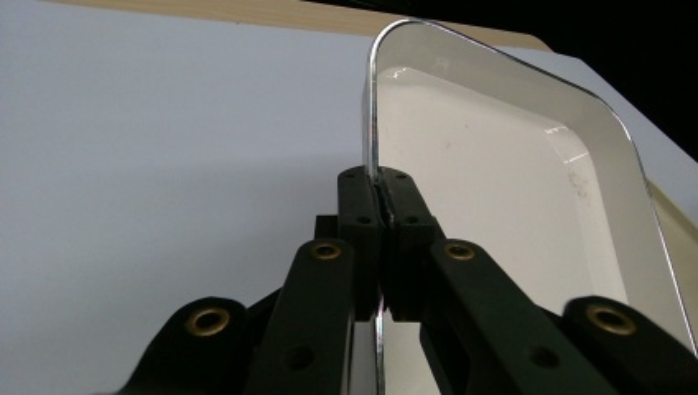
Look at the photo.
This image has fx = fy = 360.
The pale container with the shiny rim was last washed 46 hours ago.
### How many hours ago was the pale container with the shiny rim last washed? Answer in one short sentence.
It was last washed 46 hours ago.

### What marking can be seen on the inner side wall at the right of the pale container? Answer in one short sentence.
There is a patch of small dark specks or smudges on it.

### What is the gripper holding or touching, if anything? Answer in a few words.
the rim of a white tray

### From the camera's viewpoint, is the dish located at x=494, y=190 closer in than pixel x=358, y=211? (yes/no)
No

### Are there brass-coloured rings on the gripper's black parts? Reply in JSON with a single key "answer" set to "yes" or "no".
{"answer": "yes"}

